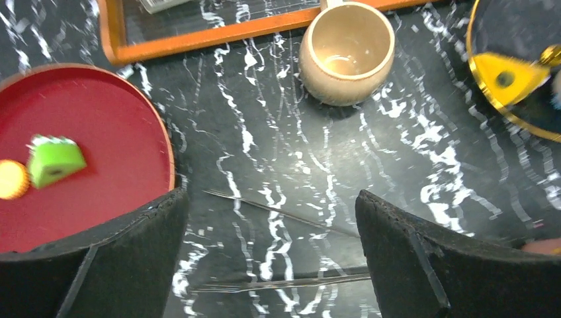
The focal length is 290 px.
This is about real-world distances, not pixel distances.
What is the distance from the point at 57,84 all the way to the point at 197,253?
29.7 cm

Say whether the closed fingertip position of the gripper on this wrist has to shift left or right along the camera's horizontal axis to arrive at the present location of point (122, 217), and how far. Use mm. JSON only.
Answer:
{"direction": "left", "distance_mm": 53}

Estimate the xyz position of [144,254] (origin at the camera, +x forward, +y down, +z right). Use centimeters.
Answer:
(10.0, 3.2, -4.6)

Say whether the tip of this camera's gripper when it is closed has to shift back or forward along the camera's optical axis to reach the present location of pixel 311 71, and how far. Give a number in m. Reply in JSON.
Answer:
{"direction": "forward", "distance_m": 0.144}

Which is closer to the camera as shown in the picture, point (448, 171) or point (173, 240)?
point (173, 240)

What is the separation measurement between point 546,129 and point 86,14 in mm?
624

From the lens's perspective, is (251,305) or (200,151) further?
(200,151)

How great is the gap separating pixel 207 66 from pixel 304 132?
6.25 inches

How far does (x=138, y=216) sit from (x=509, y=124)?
0.42 meters

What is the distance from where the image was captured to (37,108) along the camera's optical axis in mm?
386

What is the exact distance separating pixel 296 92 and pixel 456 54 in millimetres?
213

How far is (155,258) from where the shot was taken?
10.9 cm

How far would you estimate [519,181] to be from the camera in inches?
13.34

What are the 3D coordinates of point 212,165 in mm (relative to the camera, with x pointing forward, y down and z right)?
(363, 5, -79)

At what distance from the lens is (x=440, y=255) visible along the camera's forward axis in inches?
2.89

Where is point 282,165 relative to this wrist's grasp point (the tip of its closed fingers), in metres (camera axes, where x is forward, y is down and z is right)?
(0.209, -0.012, 0.011)

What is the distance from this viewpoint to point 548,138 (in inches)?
12.20

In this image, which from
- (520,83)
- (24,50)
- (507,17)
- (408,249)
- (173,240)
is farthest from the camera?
(24,50)

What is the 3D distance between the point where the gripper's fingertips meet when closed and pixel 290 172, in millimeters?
208

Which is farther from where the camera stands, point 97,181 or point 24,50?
point 24,50

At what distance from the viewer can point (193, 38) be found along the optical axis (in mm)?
367

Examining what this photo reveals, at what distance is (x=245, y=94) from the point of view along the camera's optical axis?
375mm

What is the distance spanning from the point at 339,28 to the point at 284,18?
9.0 centimetres

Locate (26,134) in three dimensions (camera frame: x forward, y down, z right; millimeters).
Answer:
(382, -37, -338)

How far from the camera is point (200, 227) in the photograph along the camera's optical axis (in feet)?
1.16

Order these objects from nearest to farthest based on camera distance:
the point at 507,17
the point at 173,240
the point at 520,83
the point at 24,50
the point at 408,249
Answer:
the point at 408,249 → the point at 173,240 → the point at 520,83 → the point at 507,17 → the point at 24,50

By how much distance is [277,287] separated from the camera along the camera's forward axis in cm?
33.8
